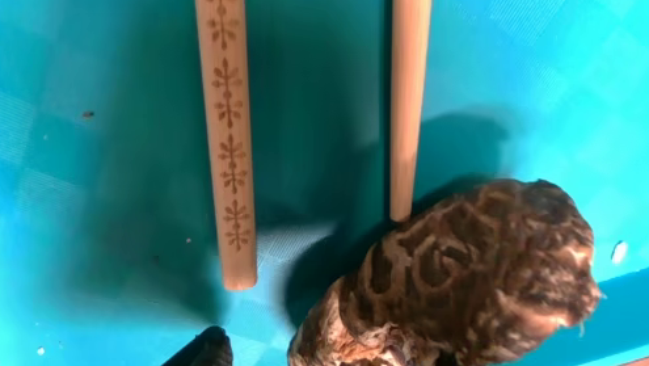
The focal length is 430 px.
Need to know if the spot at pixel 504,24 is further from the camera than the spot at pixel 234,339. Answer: No
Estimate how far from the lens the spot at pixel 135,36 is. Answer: Approx. 71 mm
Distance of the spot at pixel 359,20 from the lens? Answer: Approx. 74 mm
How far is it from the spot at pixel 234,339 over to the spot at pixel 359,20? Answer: Approx. 77 mm
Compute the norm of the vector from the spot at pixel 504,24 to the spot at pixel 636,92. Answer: Approx. 34 mm
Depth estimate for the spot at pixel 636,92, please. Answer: Approx. 87 mm
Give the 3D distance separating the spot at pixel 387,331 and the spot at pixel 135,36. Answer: Approx. 69 mm
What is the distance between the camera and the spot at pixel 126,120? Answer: Approx. 76 mm
